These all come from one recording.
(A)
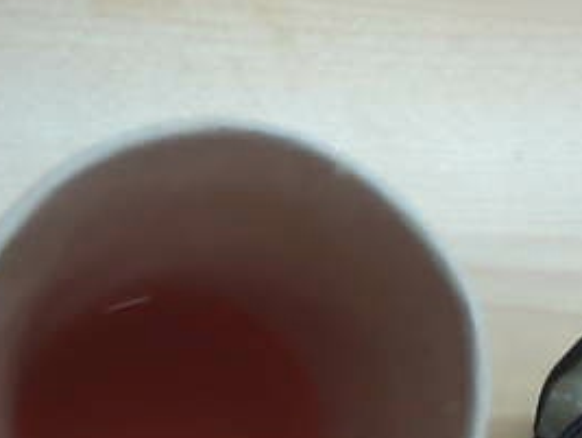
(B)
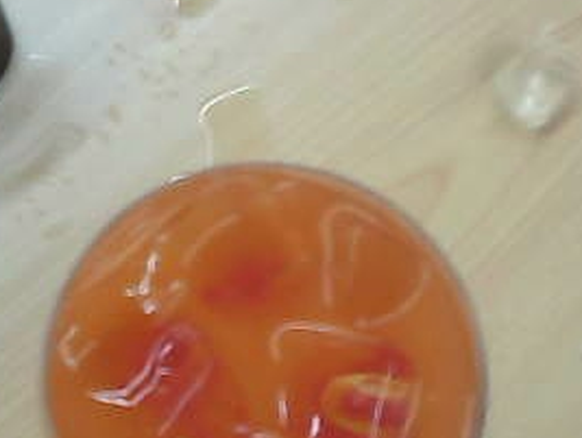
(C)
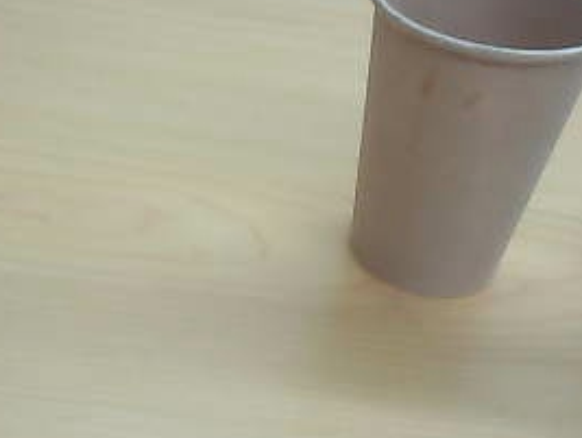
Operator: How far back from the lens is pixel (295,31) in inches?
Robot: ~20.0 inches.
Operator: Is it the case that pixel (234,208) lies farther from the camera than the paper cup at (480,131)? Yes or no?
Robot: Yes.
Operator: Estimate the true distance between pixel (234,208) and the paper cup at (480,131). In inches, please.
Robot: ~4.2 inches.
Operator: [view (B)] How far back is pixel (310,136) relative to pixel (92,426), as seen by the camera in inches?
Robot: ~8.8 inches.
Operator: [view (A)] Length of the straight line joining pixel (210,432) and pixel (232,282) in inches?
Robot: ~1.5 inches.
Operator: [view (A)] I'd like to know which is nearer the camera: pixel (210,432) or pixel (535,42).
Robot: Pixel (210,432).
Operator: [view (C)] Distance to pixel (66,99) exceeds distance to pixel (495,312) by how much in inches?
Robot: ~3.2 inches.
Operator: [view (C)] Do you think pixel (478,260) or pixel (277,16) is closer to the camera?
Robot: Pixel (478,260).
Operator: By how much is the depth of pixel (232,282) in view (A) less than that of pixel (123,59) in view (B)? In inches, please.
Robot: 7.3 inches.
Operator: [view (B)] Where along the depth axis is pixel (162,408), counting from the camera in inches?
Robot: ~5.8 inches.
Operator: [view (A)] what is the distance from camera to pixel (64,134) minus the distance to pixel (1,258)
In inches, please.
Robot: ~4.0 inches.
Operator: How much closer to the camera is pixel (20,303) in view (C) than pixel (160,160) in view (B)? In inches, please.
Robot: 2.2 inches.
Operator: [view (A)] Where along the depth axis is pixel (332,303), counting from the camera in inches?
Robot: ~6.6 inches.
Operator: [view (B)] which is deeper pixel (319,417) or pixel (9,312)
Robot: Pixel (9,312).
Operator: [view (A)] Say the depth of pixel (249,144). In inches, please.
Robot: ~5.8 inches.
